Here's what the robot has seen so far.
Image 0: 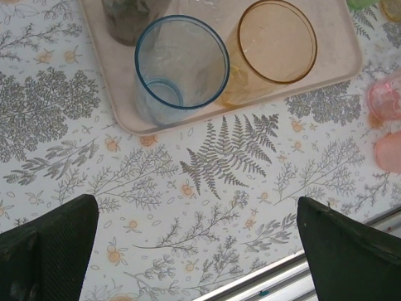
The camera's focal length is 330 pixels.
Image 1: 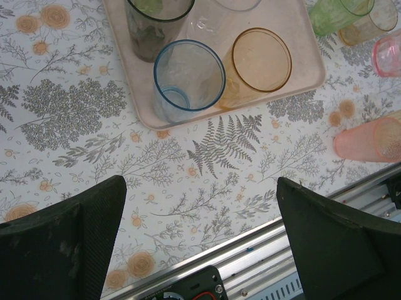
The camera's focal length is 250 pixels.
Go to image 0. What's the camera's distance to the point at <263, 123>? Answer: around 17.8 inches
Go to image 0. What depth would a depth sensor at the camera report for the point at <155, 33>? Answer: around 11.2 inches
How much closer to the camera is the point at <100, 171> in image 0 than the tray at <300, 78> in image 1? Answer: 3.8 inches
